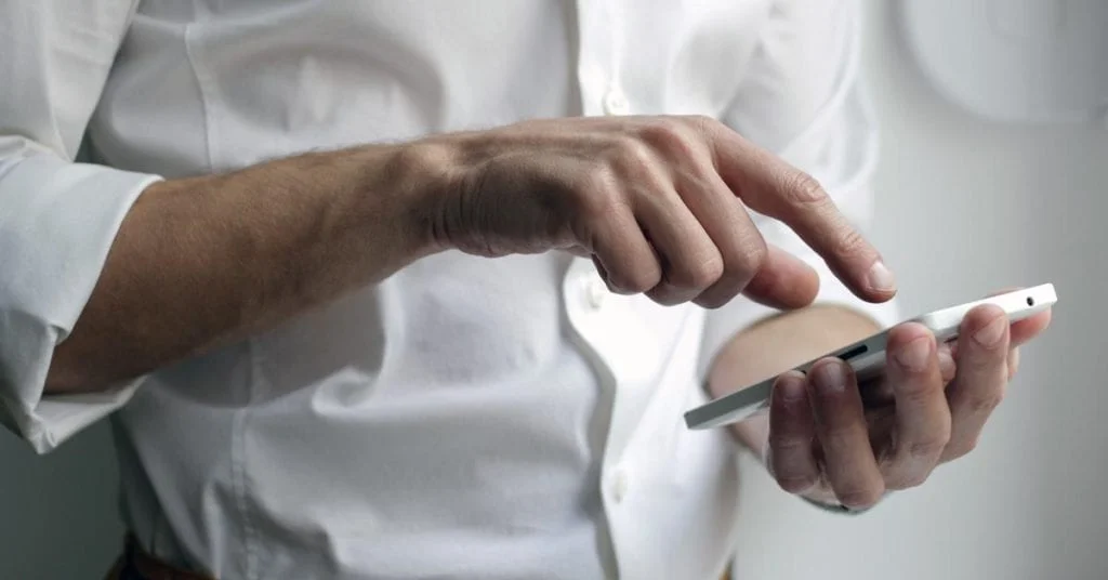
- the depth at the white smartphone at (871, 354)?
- Approximately 607mm.
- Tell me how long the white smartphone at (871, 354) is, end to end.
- Approximately 132mm.
